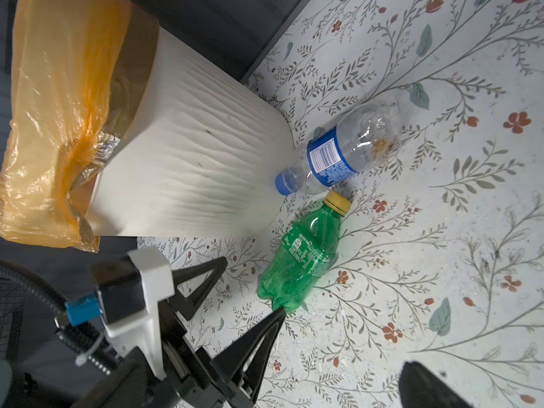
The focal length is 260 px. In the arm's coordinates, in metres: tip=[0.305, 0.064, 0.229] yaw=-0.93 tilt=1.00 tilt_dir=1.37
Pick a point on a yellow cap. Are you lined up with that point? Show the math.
Yellow cap: at (334, 200)
Where the gripper would land if lowered vertically: (440, 320)
Offset right in the picture ≈ -0.087 m
Offset up in the picture ≈ 0.122 m
Picture right, in the arm's axes = (cos(yaw), sin(yaw)) = (cos(-0.93), sin(-0.93)) = (0.598, -0.802)
Picture up, in the arm's axes = (-sin(yaw), cos(yaw)) = (0.802, 0.598)
Move = offset right × picture right + offset up × picture up = -0.087 × (0.598, -0.802) + 0.122 × (0.802, 0.598) = (0.046, 0.143) m
New position = tip + move = (0.305, 0.064) + (0.046, 0.143) = (0.351, 0.207) m
Length of the move = √(0.046² + 0.143²) = 0.150 m
Lined up (within 0.02 m)? 0.150 ≥ 0.02, so no
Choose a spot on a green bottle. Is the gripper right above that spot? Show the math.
Green bottle: at (305, 256)
Where the gripper would land if lowered vertically: (440, 320)
Offset right in the picture ≈ -0.124 m
Offset up in the picture ≈ 0.063 m
Picture right, in the arm's axes = (cos(yaw), sin(yaw)) = (cos(-0.93), sin(-0.93)) = (0.598, -0.802)
Picture up, in the arm's axes = (-sin(yaw), cos(yaw)) = (0.802, 0.598)
Move = offset right × picture right + offset up × picture up = -0.124 × (0.598, -0.802) + 0.063 × (0.802, 0.598) = (-0.024, 0.137) m
New position = tip + move = (0.305, 0.064) + (-0.024, 0.137) = (0.281, 0.201) m
Length of the move = √((-0.024)² + 0.137²) = 0.139 m
Lined up (within 0.02 m)? 0.139 ≥ 0.02, so no
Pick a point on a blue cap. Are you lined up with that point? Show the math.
Blue cap: at (282, 184)
Where the gripper would land if lowered vertically: (440, 320)
Offset right in the picture ≈ -0.155 m
Offset up in the picture ≈ 0.154 m
Picture right, in the arm's axes = (cos(yaw), sin(yaw)) = (cos(-0.93), sin(-0.93)) = (0.598, -0.802)
Picture up, in the arm's axes = (-sin(yaw), cos(yaw)) = (0.802, 0.598)
Move = offset right × picture right + offset up × picture up = -0.155 × (0.598, -0.802) + 0.154 × (0.802, 0.598) = (0.031, 0.216) m
New position = tip + move = (0.305, 0.064) + (0.031, 0.216) = (0.336, 0.280) m
Length of the move = √(0.031² + 0.216²) = 0.218 m
Lined up (within 0.02 m)? 0.218 ≥ 0.02, so no
